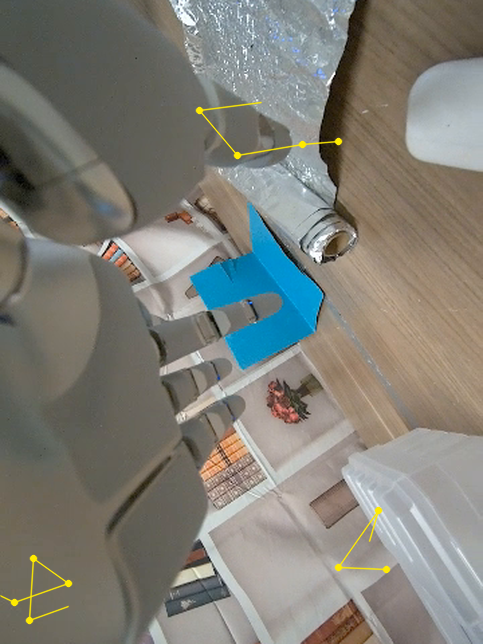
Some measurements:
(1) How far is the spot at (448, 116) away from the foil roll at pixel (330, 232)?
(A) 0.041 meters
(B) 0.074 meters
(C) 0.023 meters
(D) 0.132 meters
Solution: (D) 0.132 meters
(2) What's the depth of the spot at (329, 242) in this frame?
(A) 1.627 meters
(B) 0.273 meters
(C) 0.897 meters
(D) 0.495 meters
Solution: (B) 0.273 meters
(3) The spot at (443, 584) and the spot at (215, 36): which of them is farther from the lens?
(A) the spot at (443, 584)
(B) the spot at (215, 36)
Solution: (B) the spot at (215, 36)
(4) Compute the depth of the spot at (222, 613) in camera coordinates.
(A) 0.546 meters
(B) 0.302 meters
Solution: (A) 0.546 meters
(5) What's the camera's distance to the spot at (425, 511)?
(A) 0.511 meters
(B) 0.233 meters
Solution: (B) 0.233 meters
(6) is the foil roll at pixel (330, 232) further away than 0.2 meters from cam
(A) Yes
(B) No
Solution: (A) Yes
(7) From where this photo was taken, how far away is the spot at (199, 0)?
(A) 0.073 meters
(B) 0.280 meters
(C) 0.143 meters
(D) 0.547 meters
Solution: (B) 0.280 meters
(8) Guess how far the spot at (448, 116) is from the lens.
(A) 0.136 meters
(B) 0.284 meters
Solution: (A) 0.136 meters
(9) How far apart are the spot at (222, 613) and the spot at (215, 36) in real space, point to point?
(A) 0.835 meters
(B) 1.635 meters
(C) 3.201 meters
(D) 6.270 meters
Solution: (A) 0.835 meters
